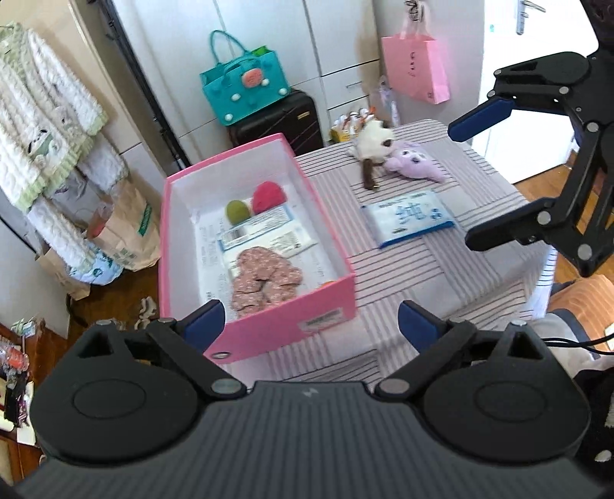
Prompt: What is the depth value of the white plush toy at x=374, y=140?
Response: 47.1 centimeters

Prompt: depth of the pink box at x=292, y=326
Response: 29.5 centimeters

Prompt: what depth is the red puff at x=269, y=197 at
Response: 45.6 centimeters

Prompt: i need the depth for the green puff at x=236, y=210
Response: 45.3 centimeters

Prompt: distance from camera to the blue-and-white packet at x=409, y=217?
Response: 40.7 centimeters

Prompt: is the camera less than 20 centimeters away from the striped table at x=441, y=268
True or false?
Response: False

